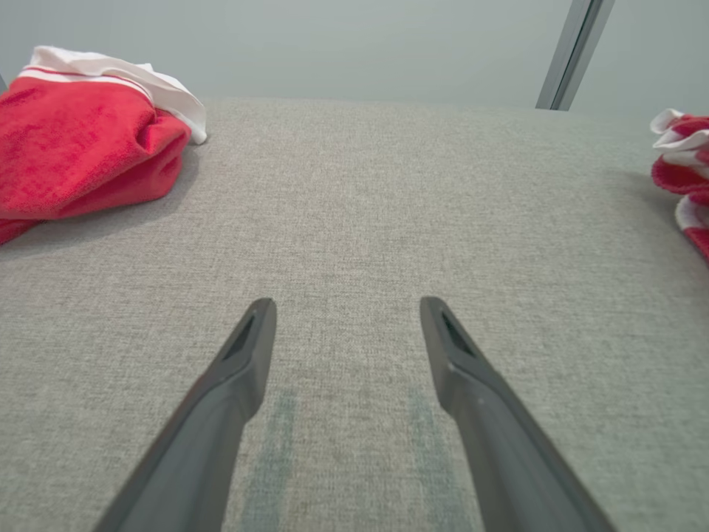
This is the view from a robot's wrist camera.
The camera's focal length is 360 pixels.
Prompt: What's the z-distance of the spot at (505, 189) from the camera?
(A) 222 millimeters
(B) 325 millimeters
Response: (A)

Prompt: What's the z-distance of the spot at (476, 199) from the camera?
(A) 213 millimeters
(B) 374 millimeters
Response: (A)

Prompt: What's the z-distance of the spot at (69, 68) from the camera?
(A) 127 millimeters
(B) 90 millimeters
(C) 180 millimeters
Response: (C)

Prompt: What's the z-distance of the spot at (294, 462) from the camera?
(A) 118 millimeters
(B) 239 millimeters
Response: (A)

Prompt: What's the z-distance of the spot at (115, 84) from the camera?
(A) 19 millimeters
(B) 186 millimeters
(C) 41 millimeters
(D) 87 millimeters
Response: (B)

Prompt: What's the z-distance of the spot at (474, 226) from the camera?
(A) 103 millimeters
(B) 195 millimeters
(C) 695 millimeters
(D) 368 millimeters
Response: (B)

